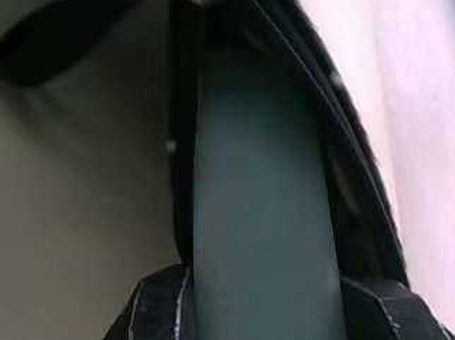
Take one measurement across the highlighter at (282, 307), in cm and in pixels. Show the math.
Physical span ~ 2.2 cm
Edge pixels: (197, 308), (341, 307)
Span in pixels = sqrt((341 - 197)**2 + (308 - 307)**2) = 144 px
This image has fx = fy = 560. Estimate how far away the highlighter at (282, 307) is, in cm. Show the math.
Depth = focal length * physical span / span in pixels = 560 * 2.2 / 144 = 8.6 cm
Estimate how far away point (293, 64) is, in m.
0.096
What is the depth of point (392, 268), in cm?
9.5
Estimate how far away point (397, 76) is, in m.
0.286
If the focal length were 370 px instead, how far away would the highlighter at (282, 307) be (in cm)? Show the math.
Depth = focal length * physical span / span in pixels = 370 * 2.2 / 144 = 5.7 cm
